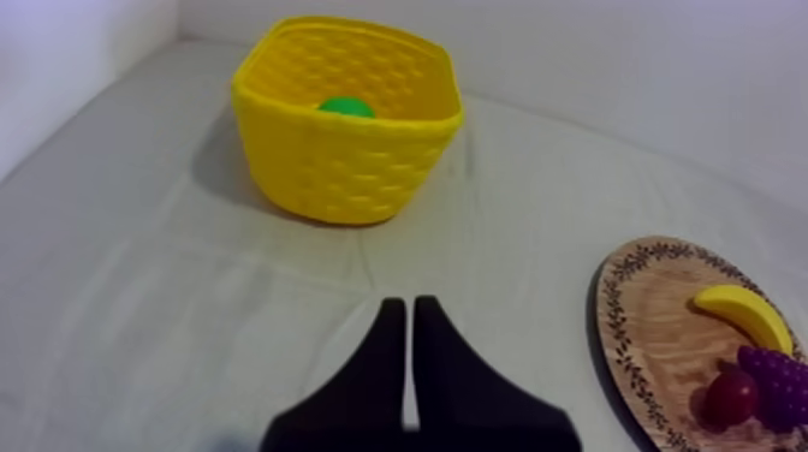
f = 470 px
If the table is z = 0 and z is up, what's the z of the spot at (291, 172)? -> Roughly 6 centimeters
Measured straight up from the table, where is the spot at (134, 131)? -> Roughly 0 centimeters
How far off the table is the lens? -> Roughly 28 centimeters
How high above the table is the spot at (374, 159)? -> Roughly 9 centimeters
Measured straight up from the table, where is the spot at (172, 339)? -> Roughly 0 centimeters
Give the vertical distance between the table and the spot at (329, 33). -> Roughly 11 centimeters
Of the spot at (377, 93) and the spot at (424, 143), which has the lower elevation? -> The spot at (377, 93)
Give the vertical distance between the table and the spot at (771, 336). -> Roughly 3 centimeters
